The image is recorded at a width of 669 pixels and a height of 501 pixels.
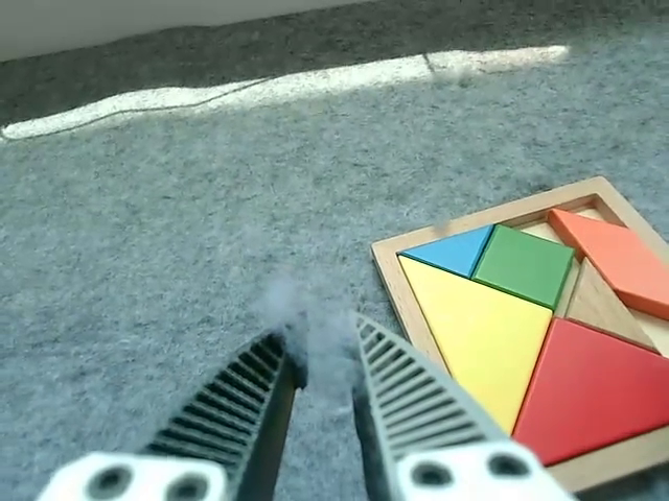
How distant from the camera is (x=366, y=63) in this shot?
0.33 meters

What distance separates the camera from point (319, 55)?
34.6 cm

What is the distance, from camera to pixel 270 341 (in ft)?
0.38

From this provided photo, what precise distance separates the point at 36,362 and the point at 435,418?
0.655 feet

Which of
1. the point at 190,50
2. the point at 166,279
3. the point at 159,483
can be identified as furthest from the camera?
the point at 190,50

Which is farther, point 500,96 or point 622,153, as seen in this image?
point 500,96

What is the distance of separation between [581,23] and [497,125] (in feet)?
0.42

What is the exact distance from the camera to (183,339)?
0.21m

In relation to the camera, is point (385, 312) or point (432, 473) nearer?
point (432, 473)

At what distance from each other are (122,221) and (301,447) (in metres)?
0.16

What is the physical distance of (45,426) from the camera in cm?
19.5

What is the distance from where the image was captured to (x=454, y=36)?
342 mm

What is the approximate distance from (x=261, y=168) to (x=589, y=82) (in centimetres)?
20.6

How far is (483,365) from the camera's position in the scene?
17.7 centimetres

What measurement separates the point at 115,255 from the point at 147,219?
1.05 inches

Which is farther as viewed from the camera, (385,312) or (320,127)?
(320,127)

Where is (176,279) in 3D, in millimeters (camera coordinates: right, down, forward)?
(-78, 14, 234)

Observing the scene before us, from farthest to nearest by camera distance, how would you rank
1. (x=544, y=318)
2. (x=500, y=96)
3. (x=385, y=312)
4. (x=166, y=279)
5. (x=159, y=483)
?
(x=500, y=96) → (x=166, y=279) → (x=385, y=312) → (x=544, y=318) → (x=159, y=483)

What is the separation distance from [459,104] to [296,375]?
228 mm

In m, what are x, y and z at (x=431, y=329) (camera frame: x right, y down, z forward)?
(0.039, 0.032, 0.190)

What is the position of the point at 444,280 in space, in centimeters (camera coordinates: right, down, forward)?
(4.8, 1.3, 20.2)

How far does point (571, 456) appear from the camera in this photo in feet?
0.51

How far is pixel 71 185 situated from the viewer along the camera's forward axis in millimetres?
289
